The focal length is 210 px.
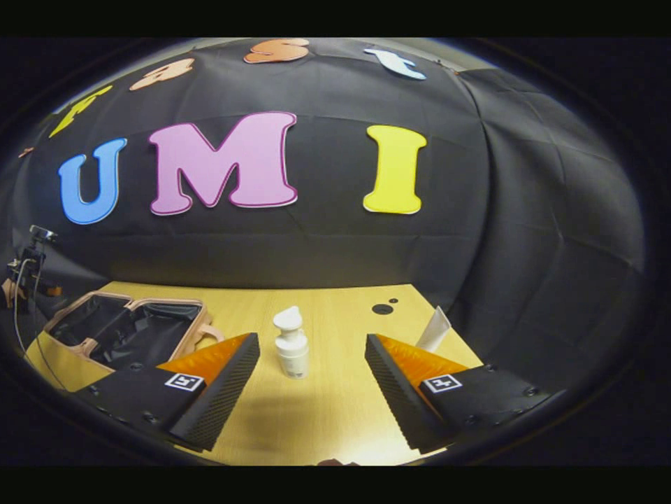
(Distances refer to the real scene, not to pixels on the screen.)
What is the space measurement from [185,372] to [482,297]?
2.735 feet

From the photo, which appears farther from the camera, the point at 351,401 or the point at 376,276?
the point at 376,276

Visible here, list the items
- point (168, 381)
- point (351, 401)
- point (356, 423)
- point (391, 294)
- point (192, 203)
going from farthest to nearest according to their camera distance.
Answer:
1. point (391, 294)
2. point (192, 203)
3. point (351, 401)
4. point (356, 423)
5. point (168, 381)

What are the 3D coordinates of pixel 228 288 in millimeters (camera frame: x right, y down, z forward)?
(-310, 119, 555)

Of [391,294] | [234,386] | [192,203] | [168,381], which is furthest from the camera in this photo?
[391,294]

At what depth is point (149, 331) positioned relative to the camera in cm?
29.9

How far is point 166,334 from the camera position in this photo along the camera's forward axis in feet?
1.015

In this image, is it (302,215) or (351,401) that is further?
(302,215)

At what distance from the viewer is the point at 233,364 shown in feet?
0.283

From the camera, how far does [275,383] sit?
0.265 m

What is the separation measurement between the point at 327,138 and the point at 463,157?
1.348ft

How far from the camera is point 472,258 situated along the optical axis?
64.1cm

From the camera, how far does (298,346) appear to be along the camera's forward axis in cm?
23.8

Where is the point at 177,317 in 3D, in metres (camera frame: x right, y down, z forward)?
(-0.370, 0.170, 0.371)

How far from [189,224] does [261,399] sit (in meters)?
0.468

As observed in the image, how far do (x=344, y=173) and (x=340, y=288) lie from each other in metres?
0.357

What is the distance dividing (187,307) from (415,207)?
63.3 cm

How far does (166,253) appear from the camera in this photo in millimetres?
450

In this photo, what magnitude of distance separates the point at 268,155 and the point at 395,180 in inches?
11.80

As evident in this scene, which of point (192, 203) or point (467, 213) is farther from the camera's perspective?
point (467, 213)

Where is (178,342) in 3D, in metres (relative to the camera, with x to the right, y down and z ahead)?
(-0.317, 0.206, 0.300)

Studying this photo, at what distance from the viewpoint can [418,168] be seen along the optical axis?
46.5cm

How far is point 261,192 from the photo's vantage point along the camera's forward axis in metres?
0.432
